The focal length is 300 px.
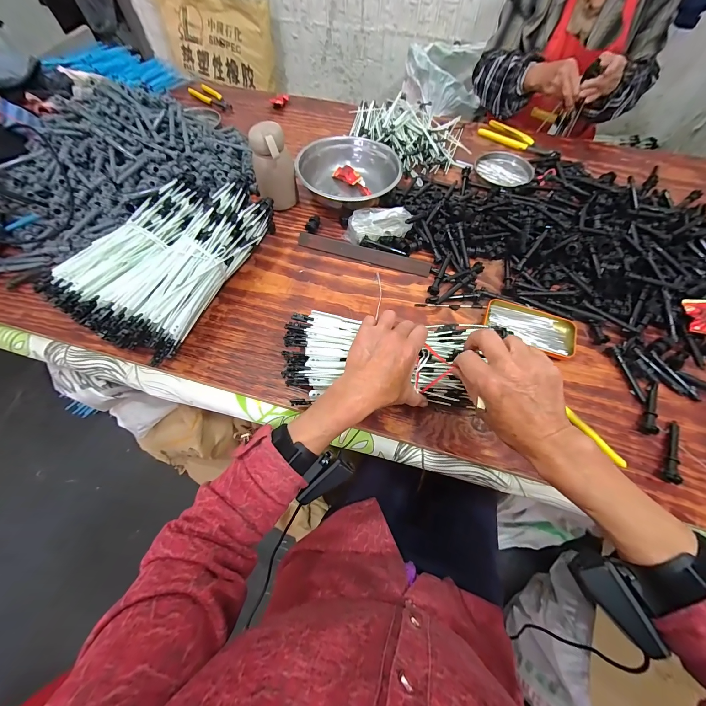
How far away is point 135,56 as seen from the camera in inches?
42.89

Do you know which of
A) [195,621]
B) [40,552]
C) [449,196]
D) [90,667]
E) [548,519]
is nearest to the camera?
[90,667]

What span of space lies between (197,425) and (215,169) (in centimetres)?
58.3

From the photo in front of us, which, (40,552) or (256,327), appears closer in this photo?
(256,327)

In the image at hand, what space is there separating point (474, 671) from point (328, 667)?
0.12 metres

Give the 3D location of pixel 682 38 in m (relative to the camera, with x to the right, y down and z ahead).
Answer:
(1.439, -1.373, 1.298)

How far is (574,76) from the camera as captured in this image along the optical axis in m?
0.79

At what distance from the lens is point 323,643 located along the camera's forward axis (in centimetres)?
22.5

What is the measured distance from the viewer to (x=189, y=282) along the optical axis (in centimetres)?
45.5

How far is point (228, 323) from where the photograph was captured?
0.53 metres

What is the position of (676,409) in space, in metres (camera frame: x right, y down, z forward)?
(0.496, 0.087, 0.455)

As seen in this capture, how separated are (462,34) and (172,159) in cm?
152.2

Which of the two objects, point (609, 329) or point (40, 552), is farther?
point (40, 552)

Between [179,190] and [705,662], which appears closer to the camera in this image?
[705,662]

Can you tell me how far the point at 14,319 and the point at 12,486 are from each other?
113.3 centimetres

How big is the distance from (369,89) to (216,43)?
0.83 meters

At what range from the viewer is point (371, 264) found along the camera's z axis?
0.59 meters

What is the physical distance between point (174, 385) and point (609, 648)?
1221mm

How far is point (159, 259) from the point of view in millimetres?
457

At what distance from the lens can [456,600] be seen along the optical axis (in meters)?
0.42

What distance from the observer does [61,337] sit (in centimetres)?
52.5

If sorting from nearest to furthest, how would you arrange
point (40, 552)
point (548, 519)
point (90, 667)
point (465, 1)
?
point (90, 667) < point (548, 519) < point (40, 552) < point (465, 1)

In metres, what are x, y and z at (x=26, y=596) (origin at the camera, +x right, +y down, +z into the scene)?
(-1.165, 0.870, 1.061)
